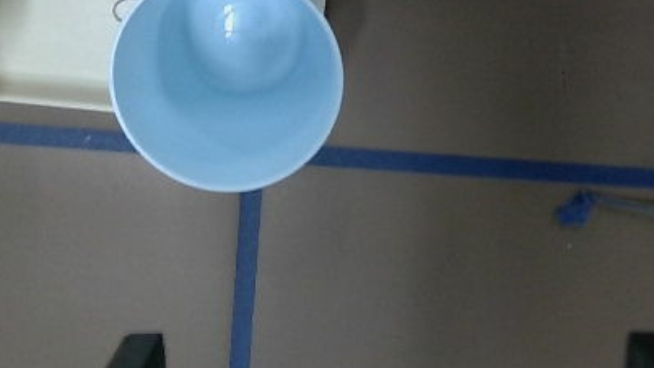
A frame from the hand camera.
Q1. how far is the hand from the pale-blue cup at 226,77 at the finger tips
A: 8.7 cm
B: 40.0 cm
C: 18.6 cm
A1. C

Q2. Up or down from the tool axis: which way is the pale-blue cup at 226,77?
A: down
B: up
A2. B

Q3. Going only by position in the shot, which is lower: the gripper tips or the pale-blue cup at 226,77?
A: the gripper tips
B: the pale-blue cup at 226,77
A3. A

